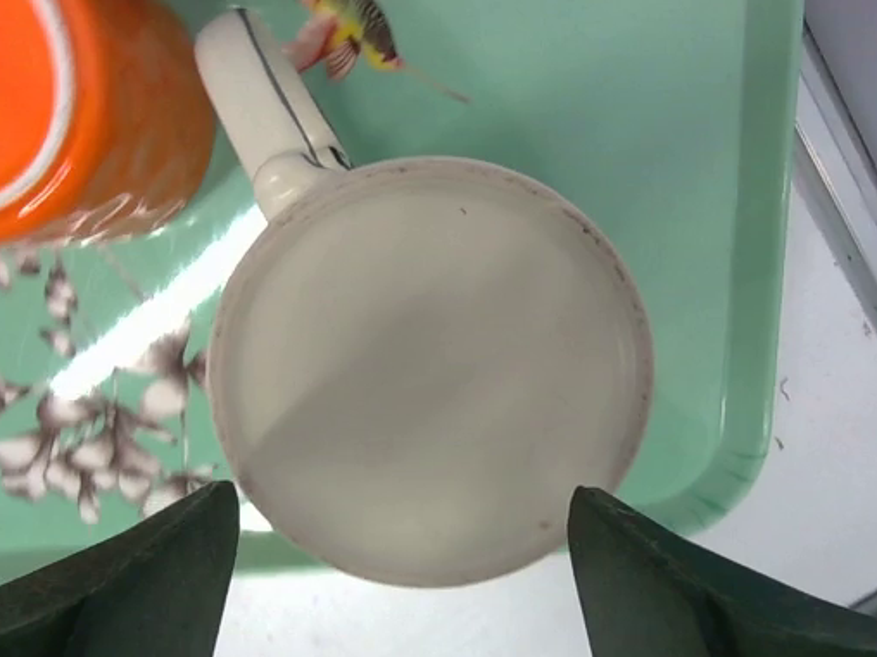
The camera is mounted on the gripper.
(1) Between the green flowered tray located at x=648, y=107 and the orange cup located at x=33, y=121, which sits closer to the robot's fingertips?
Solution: orange cup
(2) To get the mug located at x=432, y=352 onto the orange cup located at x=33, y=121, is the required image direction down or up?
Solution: up
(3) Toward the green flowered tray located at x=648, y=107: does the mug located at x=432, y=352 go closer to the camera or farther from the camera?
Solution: farther
